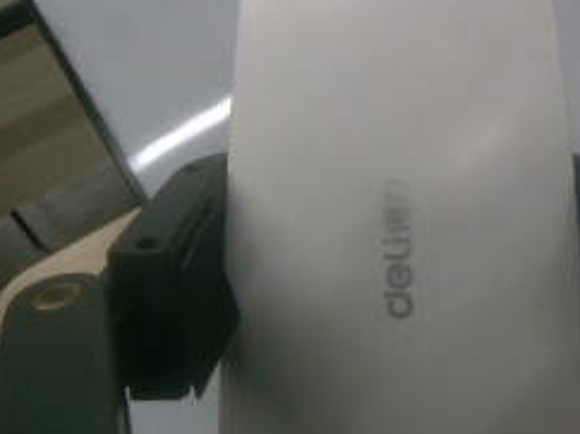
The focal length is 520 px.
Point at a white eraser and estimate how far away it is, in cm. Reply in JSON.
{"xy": [403, 238], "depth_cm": 8.7}
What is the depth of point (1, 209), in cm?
138.5
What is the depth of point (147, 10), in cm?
18.0
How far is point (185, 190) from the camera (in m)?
0.086
